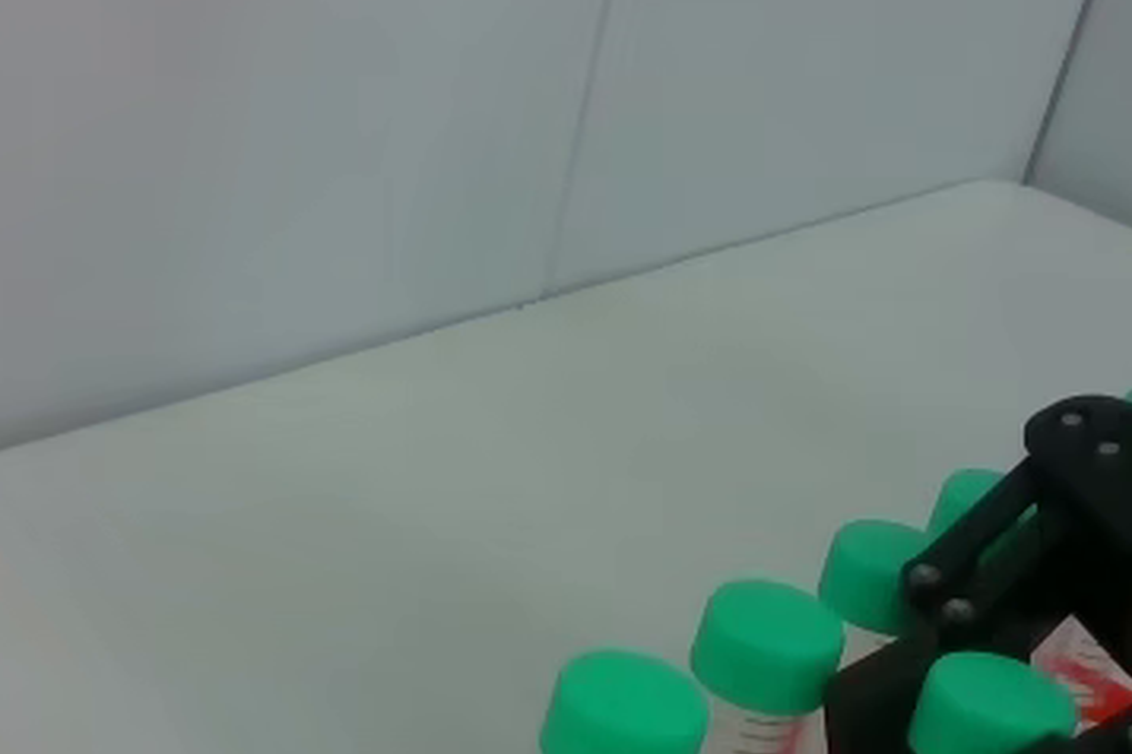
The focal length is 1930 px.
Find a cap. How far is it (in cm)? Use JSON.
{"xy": [990, 711], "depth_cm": 25.5}
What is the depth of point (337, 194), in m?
0.577
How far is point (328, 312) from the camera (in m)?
0.597
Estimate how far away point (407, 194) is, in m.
0.603
